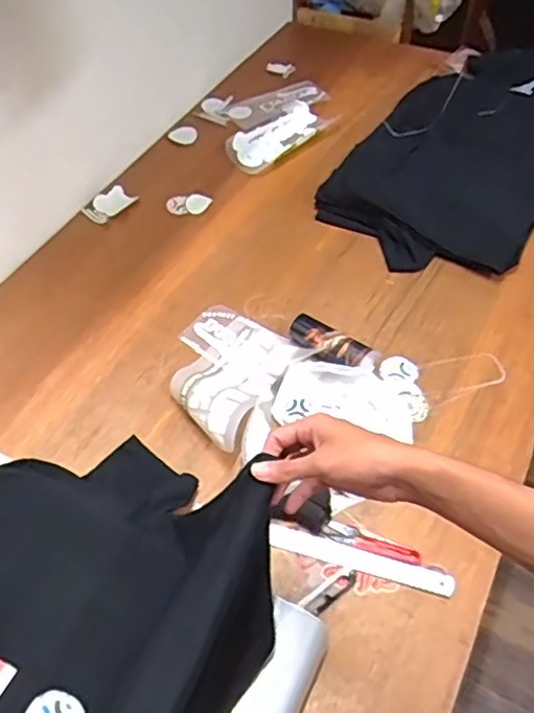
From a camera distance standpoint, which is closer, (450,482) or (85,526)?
(450,482)

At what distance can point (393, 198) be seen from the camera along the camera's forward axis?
4.324 feet

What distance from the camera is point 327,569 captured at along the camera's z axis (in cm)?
79.2

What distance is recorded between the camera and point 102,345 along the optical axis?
100.6 cm

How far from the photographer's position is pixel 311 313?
1.090 meters

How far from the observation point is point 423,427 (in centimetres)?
92.7

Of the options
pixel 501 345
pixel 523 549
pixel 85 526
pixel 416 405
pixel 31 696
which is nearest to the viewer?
pixel 523 549

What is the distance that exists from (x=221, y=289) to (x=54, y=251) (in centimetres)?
32.5

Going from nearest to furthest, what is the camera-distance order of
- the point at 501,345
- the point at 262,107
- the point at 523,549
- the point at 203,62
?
the point at 523,549
the point at 501,345
the point at 262,107
the point at 203,62

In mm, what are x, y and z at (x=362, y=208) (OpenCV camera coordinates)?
(174, -272, 1192)

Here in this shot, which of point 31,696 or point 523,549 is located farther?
point 31,696

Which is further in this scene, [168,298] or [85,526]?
[168,298]

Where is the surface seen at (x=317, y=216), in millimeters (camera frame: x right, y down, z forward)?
(94, -265, 1226)

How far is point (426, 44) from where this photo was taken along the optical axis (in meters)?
1.669

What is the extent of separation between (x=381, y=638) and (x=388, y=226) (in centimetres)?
71.4

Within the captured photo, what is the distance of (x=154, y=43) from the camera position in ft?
4.749

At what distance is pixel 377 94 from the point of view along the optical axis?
61.23 inches

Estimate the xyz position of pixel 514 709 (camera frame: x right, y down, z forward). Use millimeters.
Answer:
(537, 768, 1402)

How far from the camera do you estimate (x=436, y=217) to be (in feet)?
4.317

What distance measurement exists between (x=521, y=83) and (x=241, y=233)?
0.801 metres

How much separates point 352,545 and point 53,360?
527 mm

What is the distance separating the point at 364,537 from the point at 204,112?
103.8 centimetres

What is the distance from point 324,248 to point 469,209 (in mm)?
331
